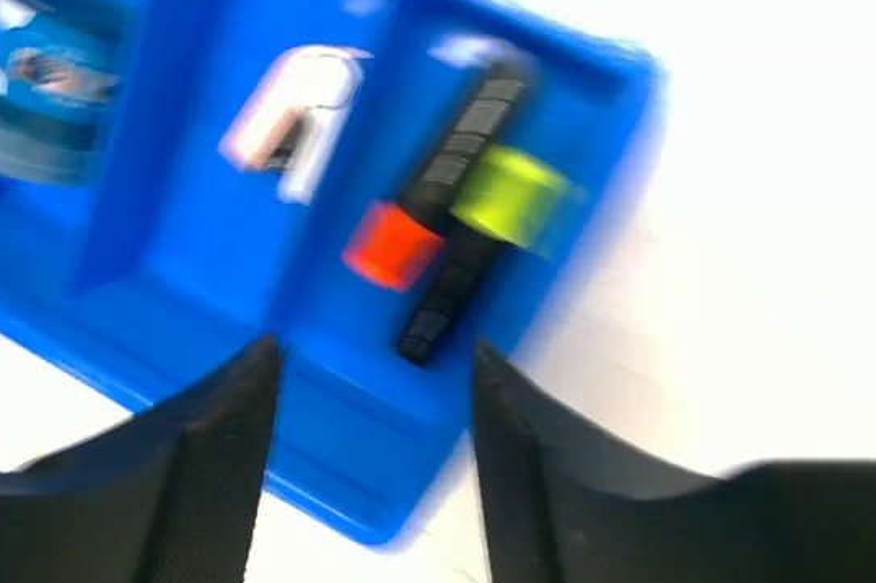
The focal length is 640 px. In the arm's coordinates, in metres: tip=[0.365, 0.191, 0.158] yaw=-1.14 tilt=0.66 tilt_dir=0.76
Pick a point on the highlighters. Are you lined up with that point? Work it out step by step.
Highlighters: pixel (442, 204)
Spot straight below the gripper: (457, 241)
Offset right in the image ≈ -0.006 m
Offset up in the image ≈ 0.016 m
Image right, in the arm's axes = (cos(yaw), sin(yaw)) = (cos(-1.14), sin(-1.14)) = (0.418, -0.909)
Image up, in the arm's axes = (-sin(yaw), cos(yaw)) = (0.909, 0.418)
Move = offset right × image right + offset up × image up = -0.006 × (0.418, -0.909) + 0.016 × (0.909, 0.418) = (0.012, 0.012) m
Target = tip + move = (0.365, 0.191) + (0.012, 0.012) = (0.377, 0.203) m
Distance to move = √(0.012² + 0.012²) = 0.017 m
Lined up (within 0.02 m)? 0.017 < 0.02, so yes
